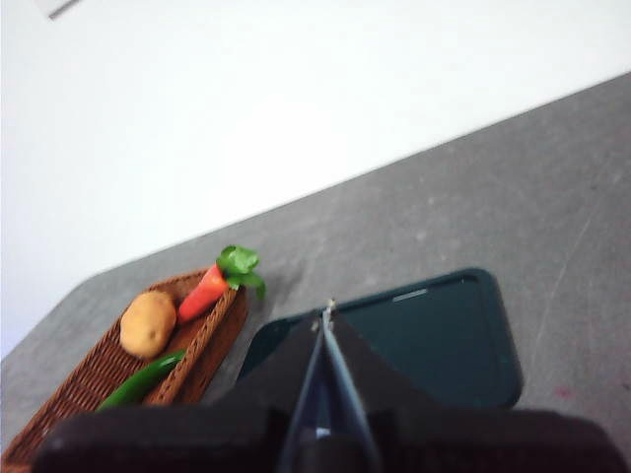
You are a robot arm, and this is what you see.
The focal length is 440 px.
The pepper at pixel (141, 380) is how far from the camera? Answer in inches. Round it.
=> I'd estimate 20 inches.
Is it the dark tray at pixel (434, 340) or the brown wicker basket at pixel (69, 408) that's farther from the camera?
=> Looks like the brown wicker basket.
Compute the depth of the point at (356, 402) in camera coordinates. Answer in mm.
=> Approximately 81 millimeters.
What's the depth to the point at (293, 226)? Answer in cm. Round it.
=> The point at (293, 226) sits about 75 centimeters away.
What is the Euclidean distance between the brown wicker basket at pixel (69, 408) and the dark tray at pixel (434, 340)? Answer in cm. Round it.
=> Estimated: 41 centimeters.
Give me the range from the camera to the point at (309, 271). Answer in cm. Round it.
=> 60 centimeters or so.
